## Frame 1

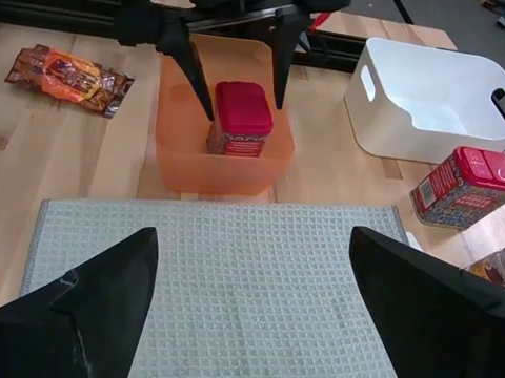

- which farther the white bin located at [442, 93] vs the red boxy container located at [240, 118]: the white bin
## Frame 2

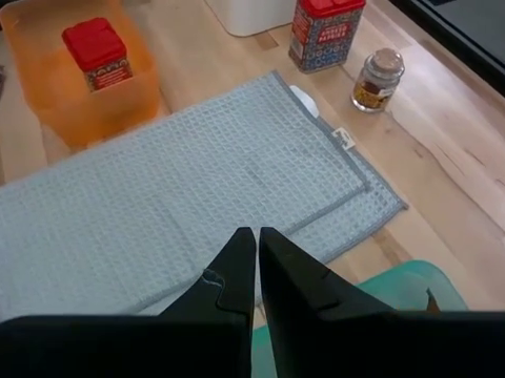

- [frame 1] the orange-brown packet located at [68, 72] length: 12.4 cm
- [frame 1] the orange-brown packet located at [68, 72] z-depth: 40.0 cm
